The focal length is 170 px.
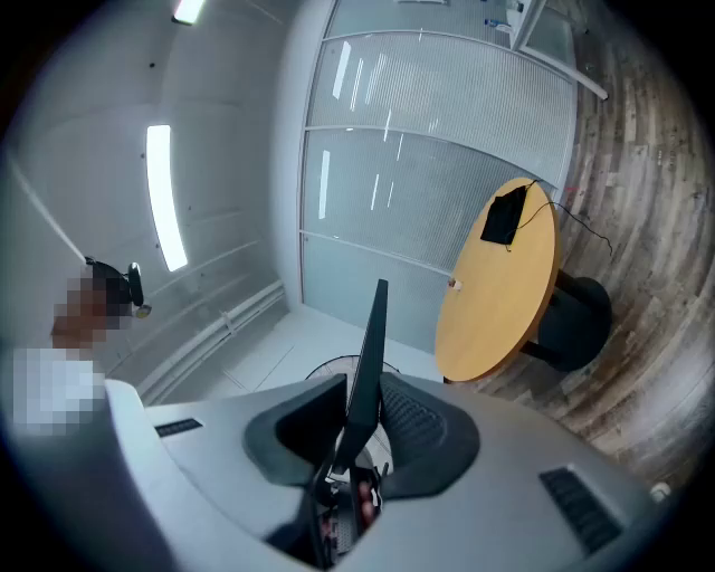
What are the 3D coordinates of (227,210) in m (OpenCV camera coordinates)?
(-1.745, -1.048, 1.786)

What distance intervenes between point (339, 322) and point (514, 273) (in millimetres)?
2280

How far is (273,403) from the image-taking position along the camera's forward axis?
6.1 centimetres

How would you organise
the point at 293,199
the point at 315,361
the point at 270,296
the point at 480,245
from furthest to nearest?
the point at 270,296
the point at 315,361
the point at 293,199
the point at 480,245

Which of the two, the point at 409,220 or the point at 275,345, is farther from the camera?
the point at 275,345

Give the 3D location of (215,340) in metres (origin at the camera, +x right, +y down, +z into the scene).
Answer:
(-1.673, 0.587, 1.572)

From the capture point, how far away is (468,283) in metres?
0.82

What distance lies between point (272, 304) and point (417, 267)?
2165 millimetres

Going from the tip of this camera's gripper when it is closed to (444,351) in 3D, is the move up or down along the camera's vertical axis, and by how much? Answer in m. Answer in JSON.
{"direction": "down", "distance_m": 0.279}

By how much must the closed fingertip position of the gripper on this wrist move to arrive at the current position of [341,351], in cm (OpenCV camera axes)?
(-23.0, 76.1, 204.4)

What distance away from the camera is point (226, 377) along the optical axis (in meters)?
1.67

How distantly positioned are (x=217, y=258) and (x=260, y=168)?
4.424 feet

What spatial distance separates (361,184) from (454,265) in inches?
45.68

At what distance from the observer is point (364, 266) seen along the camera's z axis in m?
1.85

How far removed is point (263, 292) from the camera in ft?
7.16

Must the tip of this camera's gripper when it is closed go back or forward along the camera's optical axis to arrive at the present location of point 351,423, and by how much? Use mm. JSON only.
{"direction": "back", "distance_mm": 21}

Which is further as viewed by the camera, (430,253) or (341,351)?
(341,351)

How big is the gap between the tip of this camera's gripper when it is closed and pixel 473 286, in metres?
0.86

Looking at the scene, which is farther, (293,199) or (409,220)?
(293,199)

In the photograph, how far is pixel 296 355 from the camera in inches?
80.98

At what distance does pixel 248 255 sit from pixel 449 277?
2.92 metres

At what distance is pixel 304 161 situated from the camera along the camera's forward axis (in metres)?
1.51

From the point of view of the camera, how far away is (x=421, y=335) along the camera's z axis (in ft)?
6.59

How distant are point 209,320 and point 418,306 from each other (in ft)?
9.73

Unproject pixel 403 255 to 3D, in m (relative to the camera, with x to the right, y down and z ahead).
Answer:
(0.440, -0.339, 1.622)

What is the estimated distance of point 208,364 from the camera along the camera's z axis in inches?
68.11

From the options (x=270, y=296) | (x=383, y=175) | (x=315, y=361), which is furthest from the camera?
(x=270, y=296)
